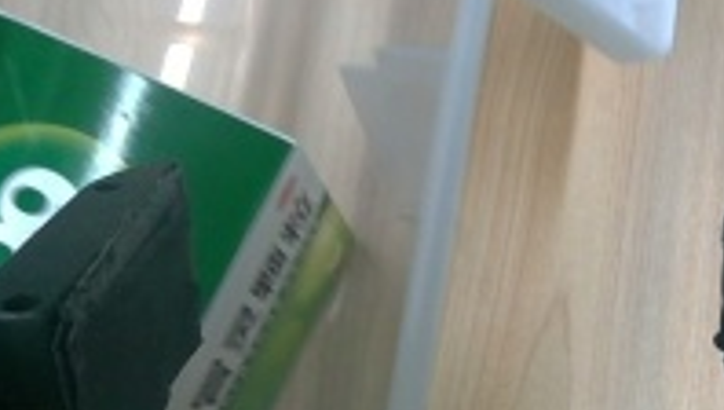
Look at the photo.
Q: Identify whichever of the spot at pixel (221, 236) and the spot at pixel (696, 148) lies farther from the camera.
A: Looking at the spot at pixel (221, 236) and the spot at pixel (696, 148), the one further back is the spot at pixel (696, 148).
Q: What's the distance to the spot at pixel (433, 5) from the camera position?
A: The camera is separated from the spot at pixel (433, 5) by 0.236 metres.
Q: How far back from the lens is the spot at pixel (378, 27)?
A: The distance from the camera to the spot at pixel (378, 27) is 0.236 metres.
Q: What's the distance from my viewpoint to the spot at pixel (722, 45)?
A: The z-distance from the camera to the spot at pixel (722, 45) is 0.220 metres.
Q: Please tell me the depth of the spot at pixel (184, 45) as seen from the camera.
A: The spot at pixel (184, 45) has a depth from the camera of 0.244 metres.
Q: Please report the distance between the lens and the spot at pixel (495, 192).
A: The spot at pixel (495, 192) sits 0.218 metres from the camera.
